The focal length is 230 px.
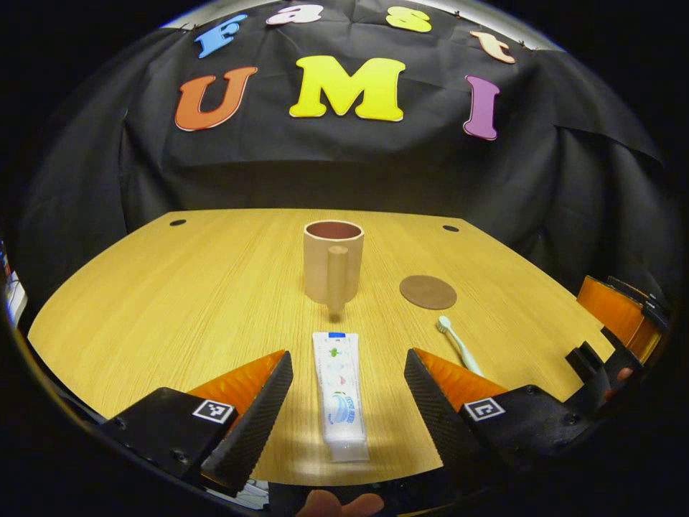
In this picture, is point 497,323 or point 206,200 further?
point 206,200

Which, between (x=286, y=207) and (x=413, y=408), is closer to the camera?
(x=413, y=408)

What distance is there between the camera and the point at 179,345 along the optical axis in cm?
18.2

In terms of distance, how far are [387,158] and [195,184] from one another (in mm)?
628

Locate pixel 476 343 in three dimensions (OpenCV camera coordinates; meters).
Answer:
(0.155, 0.113, 0.222)

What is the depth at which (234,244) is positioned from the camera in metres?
0.421

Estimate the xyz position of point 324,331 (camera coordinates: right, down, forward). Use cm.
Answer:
(-2.2, 8.9, 23.6)

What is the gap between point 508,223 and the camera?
698mm

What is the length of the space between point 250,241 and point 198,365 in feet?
1.042

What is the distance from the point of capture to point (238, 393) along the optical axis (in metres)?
0.084

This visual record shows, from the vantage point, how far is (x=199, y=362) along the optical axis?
0.556 feet

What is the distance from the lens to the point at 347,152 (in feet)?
2.008

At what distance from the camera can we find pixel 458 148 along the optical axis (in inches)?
23.49

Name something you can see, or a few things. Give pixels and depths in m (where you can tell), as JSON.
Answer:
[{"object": "cup", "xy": [332, 261], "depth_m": 0.223}, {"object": "toothpaste", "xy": [340, 393]}, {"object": "desk", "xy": [181, 301], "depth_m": 0.247}, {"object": "round coaster", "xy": [428, 292], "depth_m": 0.313}, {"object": "toothbrush", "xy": [457, 343], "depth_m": 0.218}]

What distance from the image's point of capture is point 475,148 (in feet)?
1.941

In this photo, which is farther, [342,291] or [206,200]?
[206,200]

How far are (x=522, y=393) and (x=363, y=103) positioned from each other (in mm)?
751

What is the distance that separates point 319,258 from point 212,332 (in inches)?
6.08
